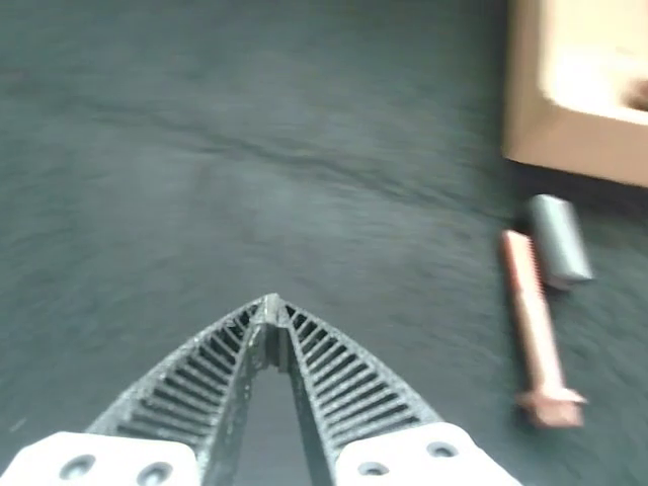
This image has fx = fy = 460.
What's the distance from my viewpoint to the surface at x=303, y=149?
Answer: 23.7 centimeters
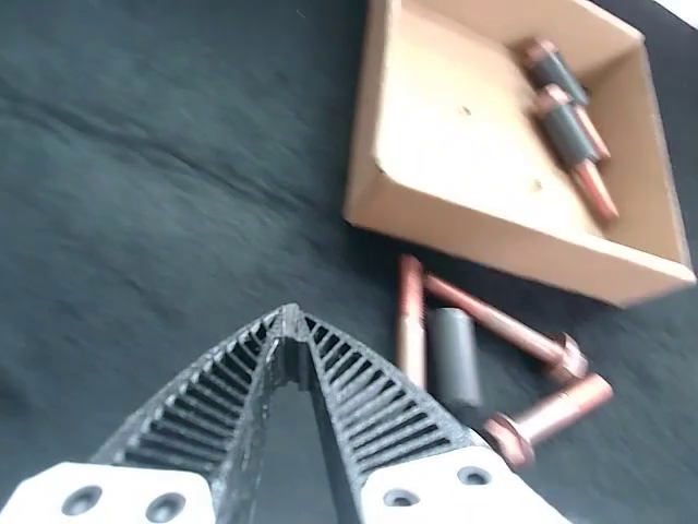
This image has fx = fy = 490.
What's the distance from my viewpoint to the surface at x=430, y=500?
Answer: 7.2 centimeters
